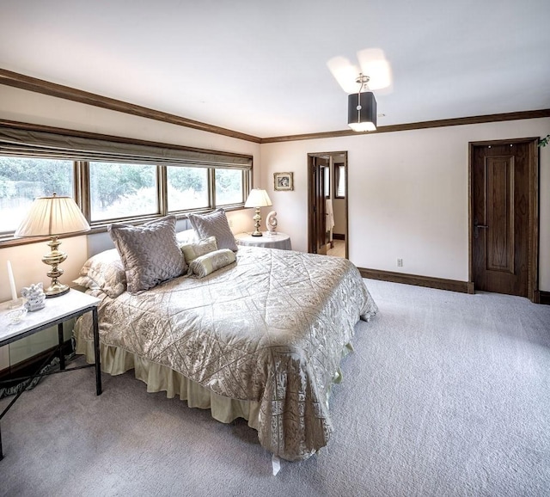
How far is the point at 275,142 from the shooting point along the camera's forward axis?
5633 mm

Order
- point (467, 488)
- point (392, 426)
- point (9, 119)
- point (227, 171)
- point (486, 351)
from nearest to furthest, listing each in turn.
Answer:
point (467, 488) < point (392, 426) < point (9, 119) < point (486, 351) < point (227, 171)

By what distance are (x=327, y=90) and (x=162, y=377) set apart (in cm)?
276

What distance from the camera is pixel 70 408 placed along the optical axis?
2189 millimetres

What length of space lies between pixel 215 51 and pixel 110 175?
5.94ft

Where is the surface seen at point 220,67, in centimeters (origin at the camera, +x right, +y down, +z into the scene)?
(-40, -134, 241)

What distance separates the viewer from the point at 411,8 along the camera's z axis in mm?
1636

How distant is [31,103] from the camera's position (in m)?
2.54

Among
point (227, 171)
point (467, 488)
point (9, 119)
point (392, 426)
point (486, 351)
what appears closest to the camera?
point (467, 488)

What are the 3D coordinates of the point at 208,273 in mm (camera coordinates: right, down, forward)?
(-603, 222, 2953)

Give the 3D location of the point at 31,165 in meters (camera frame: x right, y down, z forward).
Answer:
(-1.97, -0.67, 2.64)

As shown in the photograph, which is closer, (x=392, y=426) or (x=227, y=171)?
(x=392, y=426)

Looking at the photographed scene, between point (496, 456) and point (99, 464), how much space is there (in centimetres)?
214

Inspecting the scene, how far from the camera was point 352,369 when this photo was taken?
261 cm

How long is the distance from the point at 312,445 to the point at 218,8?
2269 millimetres

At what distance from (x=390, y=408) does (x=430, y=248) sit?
121 inches

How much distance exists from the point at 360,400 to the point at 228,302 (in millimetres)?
1137

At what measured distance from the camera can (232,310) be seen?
213cm

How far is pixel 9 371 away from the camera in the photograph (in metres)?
2.53

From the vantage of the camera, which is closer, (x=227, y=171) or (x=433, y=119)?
(x=433, y=119)

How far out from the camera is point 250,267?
3180mm

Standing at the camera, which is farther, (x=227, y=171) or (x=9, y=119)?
(x=227, y=171)

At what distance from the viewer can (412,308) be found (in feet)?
12.8
